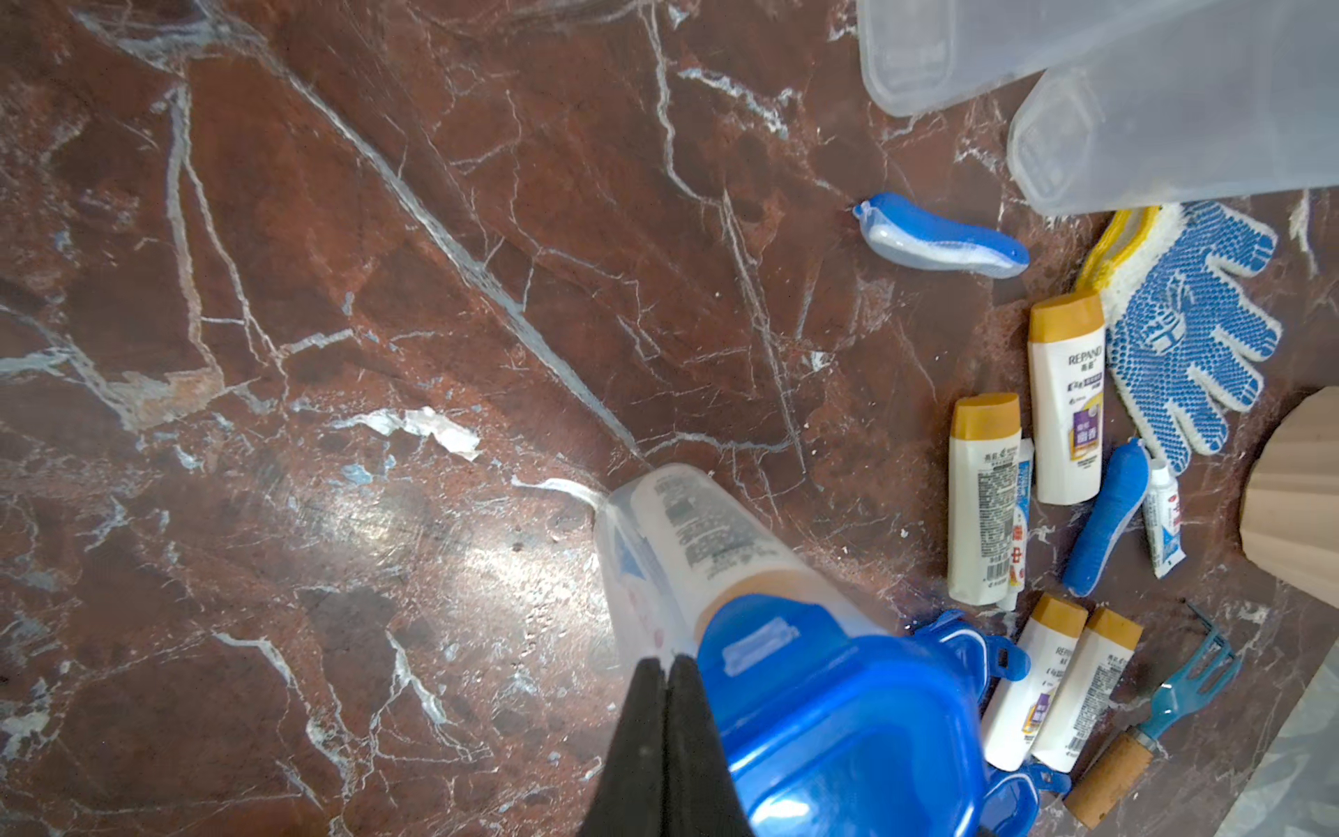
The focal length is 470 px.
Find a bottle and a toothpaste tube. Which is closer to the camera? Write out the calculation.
Bottle: at (987, 428), depth ≈ 26.1 cm
Toothpaste tube: at (1020, 568), depth ≈ 30.3 cm
Comparison: 26.1 < 30.3
Closer to the camera: bottle
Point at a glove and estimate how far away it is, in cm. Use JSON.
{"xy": [1188, 329], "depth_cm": 31.4}
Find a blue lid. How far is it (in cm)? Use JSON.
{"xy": [848, 725], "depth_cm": 9.7}
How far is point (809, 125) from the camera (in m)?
0.218
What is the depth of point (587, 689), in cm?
24.8
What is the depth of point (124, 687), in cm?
18.7
